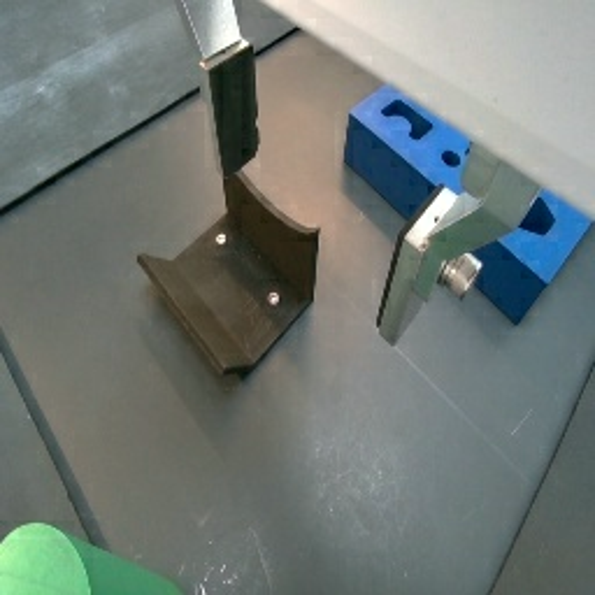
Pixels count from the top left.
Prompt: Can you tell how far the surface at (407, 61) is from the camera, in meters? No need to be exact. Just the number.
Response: 0.07

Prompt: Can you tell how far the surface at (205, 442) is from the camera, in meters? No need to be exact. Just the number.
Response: 0.29

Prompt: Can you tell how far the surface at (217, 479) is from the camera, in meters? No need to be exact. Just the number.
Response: 0.27

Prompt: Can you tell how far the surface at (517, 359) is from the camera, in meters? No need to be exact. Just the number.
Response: 0.32

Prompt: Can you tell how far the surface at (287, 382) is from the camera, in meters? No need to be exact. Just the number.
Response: 0.31

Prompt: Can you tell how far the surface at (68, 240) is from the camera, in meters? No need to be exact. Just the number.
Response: 0.38

